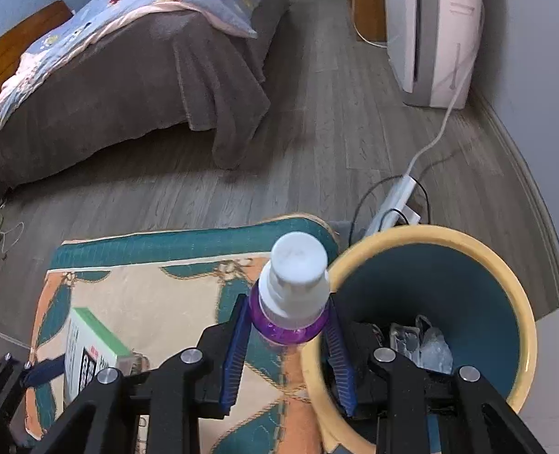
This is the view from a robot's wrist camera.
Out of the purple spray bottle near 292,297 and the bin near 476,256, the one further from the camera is the bin.
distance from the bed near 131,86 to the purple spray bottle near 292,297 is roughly 81.5 cm
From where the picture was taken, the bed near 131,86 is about 64.4 cm away.
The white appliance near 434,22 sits 55.4 cm from the camera.
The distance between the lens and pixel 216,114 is 68.8 cm.
